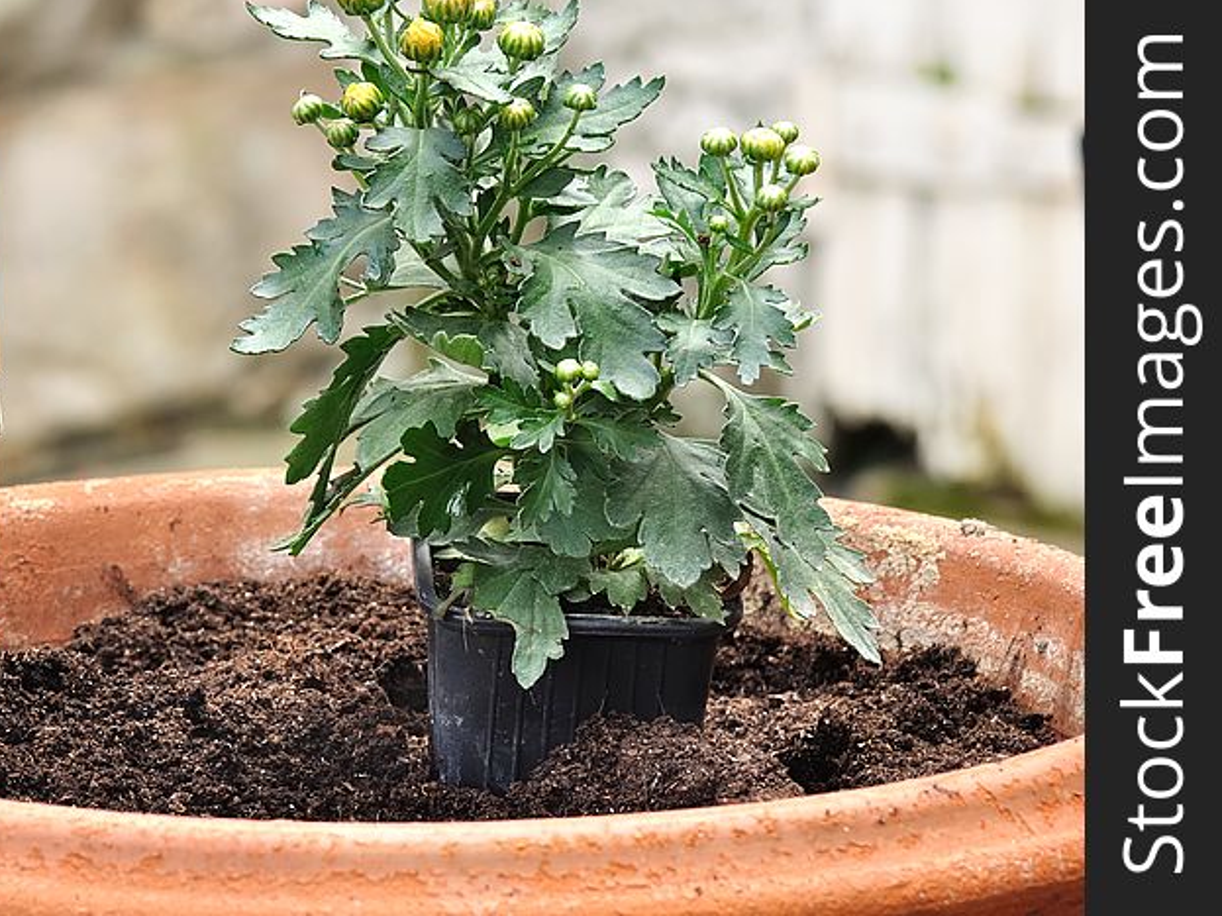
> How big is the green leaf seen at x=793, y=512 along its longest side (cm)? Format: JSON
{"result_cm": 6.9}
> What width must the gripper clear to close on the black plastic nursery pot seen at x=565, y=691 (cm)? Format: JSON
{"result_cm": 6.3}
